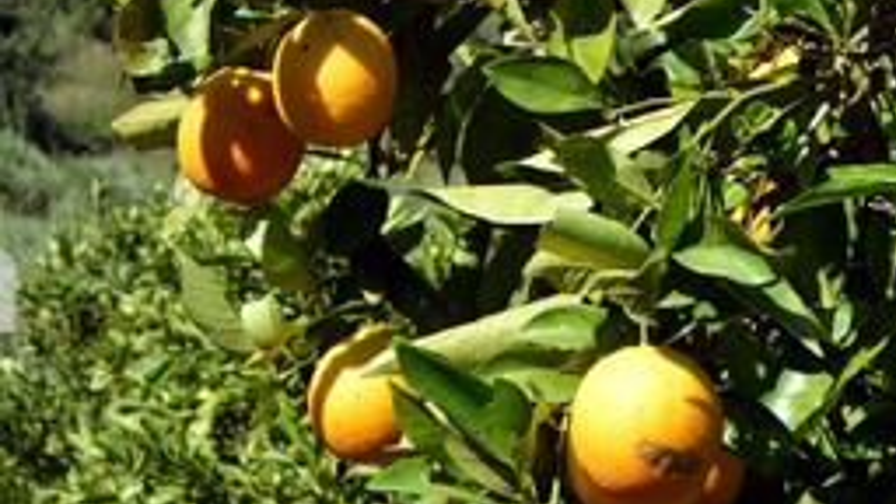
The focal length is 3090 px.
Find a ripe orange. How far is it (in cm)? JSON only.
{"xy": [642, 435], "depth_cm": 133.7}
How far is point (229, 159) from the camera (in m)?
1.521
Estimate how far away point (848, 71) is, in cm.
139.8
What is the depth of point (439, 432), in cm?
139.1
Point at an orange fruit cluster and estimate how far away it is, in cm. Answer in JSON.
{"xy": [288, 106], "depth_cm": 147.9}
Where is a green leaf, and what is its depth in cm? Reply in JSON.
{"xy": [516, 337], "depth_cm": 142.4}
